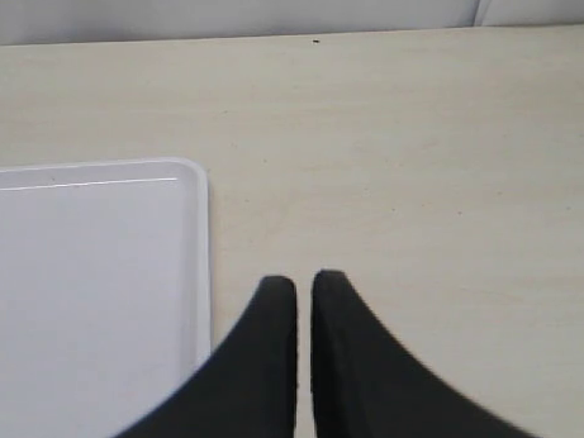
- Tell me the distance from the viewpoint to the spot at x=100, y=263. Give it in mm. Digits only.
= 409
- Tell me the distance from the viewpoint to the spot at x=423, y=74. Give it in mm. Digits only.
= 630
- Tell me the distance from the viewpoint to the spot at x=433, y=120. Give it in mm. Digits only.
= 555
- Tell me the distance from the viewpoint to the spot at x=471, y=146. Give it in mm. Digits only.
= 524
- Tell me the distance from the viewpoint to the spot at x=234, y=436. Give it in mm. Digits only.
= 65
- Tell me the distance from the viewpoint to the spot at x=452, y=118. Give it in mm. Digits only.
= 560
